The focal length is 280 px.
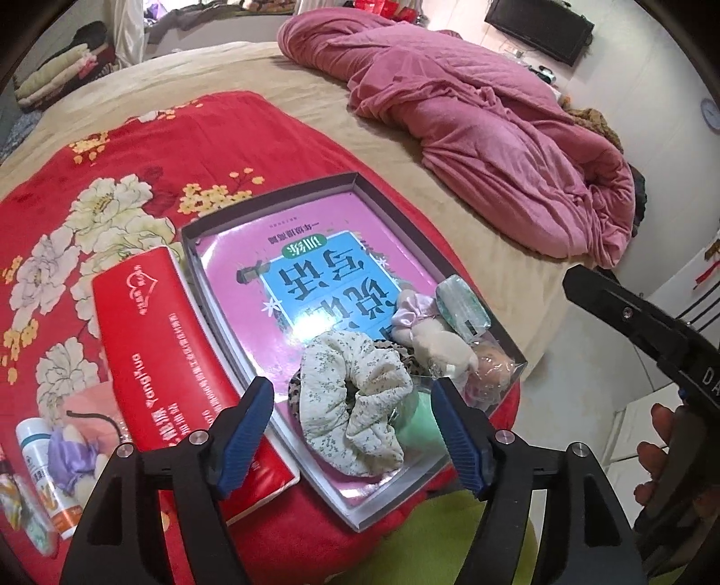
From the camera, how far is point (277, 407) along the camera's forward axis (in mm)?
201

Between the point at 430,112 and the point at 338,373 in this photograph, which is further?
the point at 430,112

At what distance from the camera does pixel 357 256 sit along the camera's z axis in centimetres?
29.0

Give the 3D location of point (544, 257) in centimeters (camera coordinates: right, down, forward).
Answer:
(34.4, -9.2, 41.4)

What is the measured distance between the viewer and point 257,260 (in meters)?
0.258

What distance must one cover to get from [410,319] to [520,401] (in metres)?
0.832

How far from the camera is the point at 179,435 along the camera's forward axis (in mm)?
107

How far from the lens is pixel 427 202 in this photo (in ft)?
1.242

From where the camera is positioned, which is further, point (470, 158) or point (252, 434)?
point (470, 158)

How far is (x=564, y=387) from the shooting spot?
87.8 cm

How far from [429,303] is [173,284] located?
20.3 cm

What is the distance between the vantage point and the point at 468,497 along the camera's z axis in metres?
0.178

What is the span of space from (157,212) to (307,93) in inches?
20.39

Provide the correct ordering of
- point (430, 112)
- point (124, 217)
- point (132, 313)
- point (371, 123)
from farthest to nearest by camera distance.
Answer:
point (371, 123) > point (430, 112) > point (124, 217) > point (132, 313)

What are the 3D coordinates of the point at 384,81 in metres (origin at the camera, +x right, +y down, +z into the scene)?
(0.063, -0.484, 0.446)

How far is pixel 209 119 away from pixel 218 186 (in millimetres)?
219

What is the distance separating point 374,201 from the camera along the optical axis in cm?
32.0

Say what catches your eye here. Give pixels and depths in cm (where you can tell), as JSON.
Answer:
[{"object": "crumpled cream floral fabric scrunchie", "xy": [354, 400]}, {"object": "shallow grey tray", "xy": [360, 517], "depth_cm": 15.9}]
